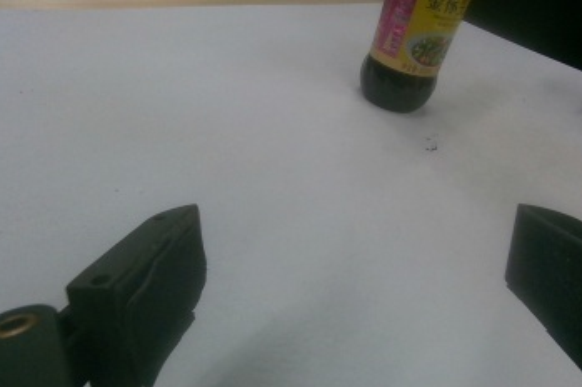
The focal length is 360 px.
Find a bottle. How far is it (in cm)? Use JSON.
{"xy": [417, 27], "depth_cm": 25.9}
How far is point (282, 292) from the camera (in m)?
0.158
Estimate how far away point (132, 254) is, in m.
0.068
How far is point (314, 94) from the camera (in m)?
0.299
